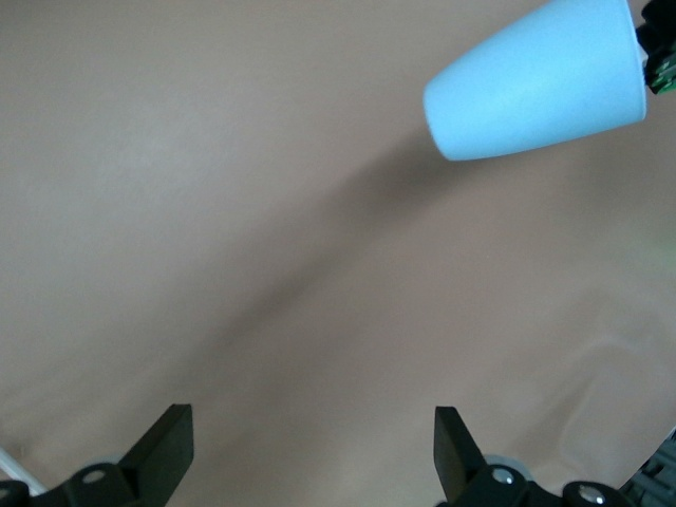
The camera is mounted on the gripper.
How far from the camera would you say the spot at pixel (605, 432) is? Use a full sentence. From the viewpoint of this photo, the spot at pixel (605, 432) is 71 cm away.
Calculate the distance from the spot at pixel (642, 252) to the spot at pixel (616, 333). Use a full sentence. The distance separating the spot at pixel (642, 252) and the spot at pixel (616, 333) is roughly 14 cm.
Find the cup. Give the pixel, then the depth in cm. If it isn't there, say "missing". (545, 79), 24 cm
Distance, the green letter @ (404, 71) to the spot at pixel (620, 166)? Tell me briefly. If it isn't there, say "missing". missing
